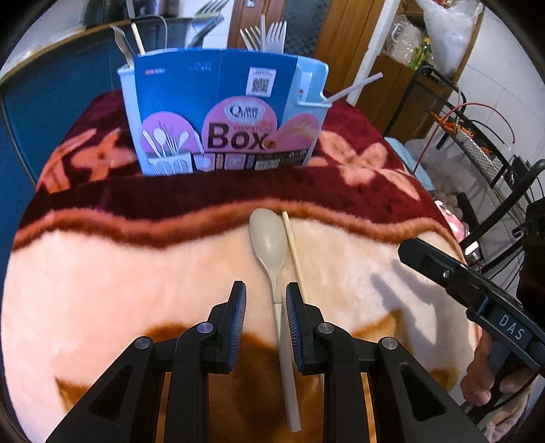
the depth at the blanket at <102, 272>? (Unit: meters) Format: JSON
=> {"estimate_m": 0.120}
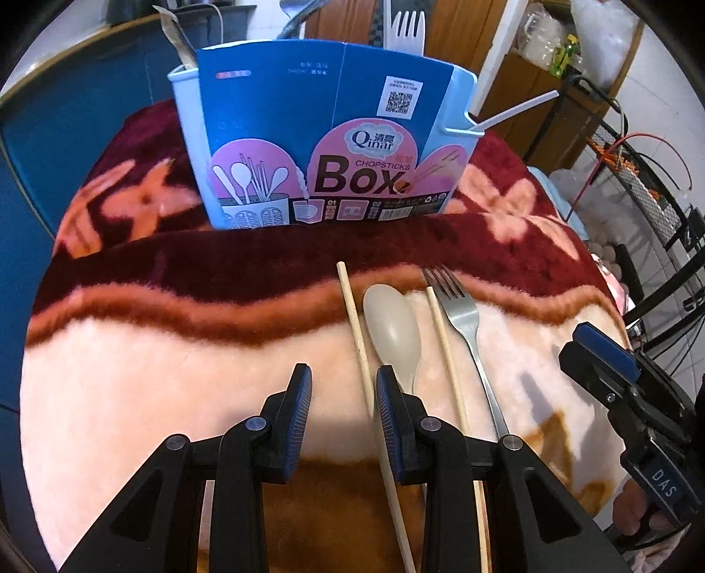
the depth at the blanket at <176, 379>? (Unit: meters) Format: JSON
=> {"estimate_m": 0.116}
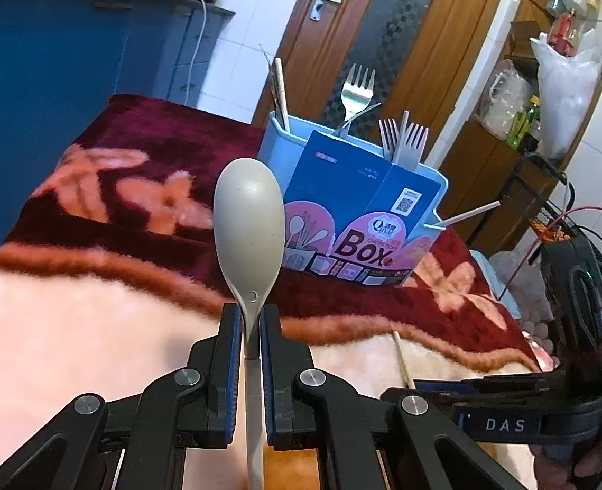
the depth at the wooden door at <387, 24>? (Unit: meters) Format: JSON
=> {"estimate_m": 1.191}
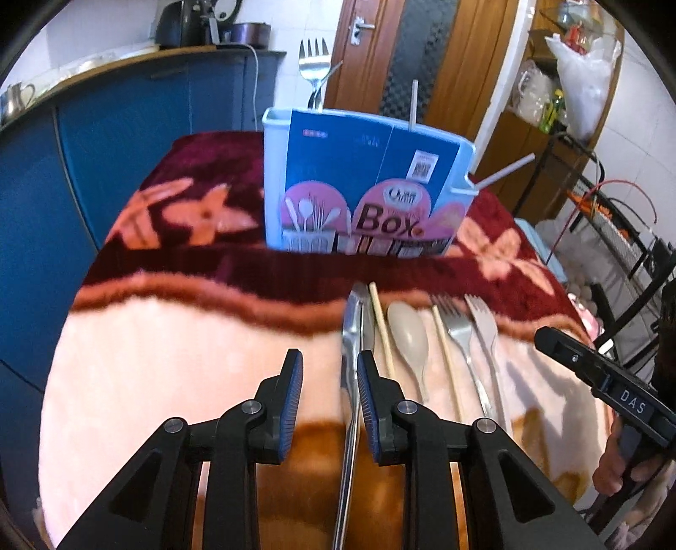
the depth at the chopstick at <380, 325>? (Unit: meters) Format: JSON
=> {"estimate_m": 0.179}
